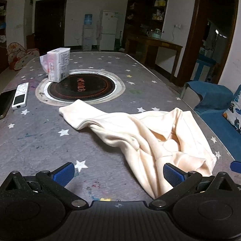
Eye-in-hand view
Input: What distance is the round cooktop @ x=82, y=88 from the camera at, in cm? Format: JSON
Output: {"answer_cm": 45.5}
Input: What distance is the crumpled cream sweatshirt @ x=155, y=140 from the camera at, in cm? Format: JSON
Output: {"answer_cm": 24.1}
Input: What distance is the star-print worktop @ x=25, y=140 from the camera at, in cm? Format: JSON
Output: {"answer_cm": 24.2}
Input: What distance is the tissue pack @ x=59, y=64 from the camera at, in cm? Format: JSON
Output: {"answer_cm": 43.4}
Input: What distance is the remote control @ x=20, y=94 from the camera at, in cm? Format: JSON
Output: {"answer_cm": 35.4}
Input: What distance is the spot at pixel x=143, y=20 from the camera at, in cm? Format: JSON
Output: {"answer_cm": 283.0}
